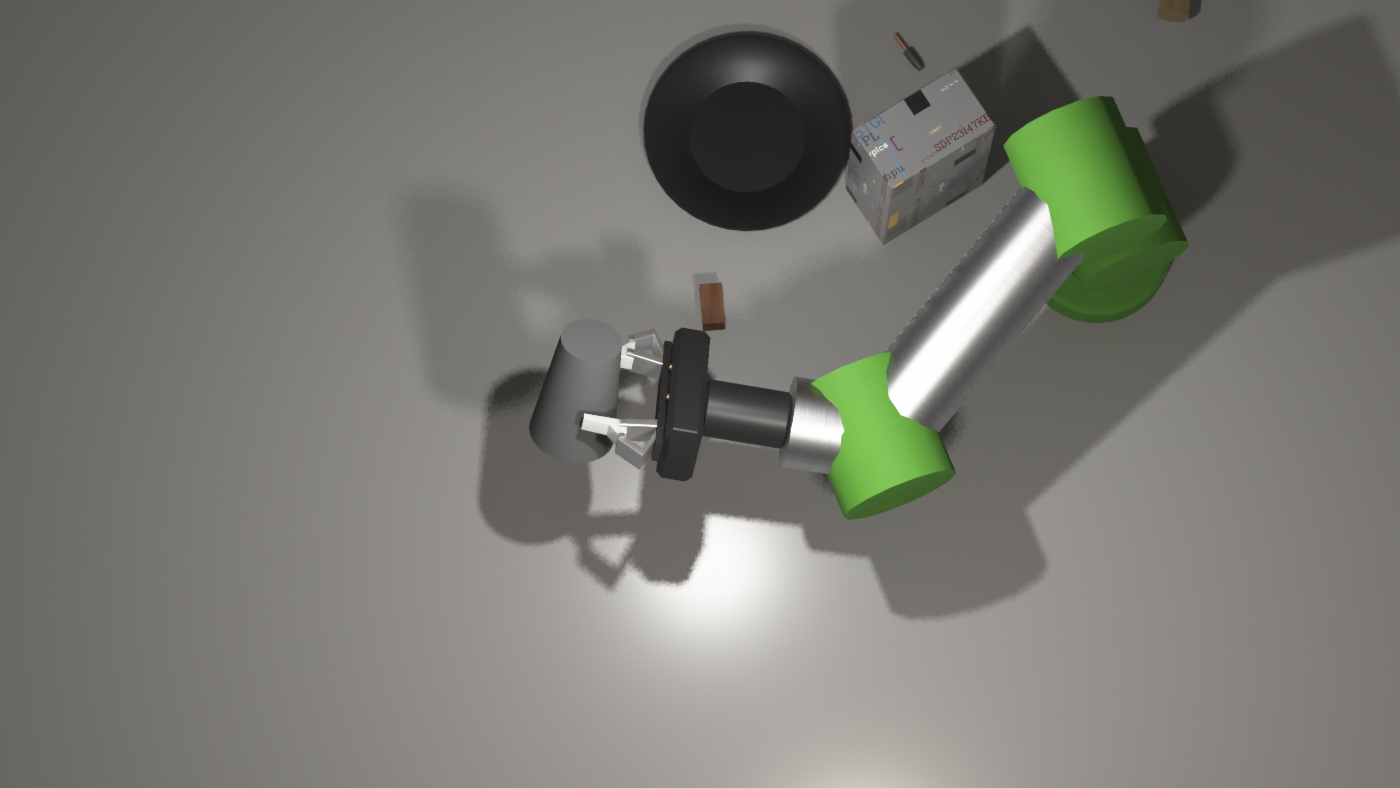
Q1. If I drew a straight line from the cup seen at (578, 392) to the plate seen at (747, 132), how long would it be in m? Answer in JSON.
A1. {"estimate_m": 0.39}

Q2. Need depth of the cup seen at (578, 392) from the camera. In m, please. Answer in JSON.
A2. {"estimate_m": 2.72}

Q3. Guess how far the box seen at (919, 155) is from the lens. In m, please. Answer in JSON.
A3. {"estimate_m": 2.83}

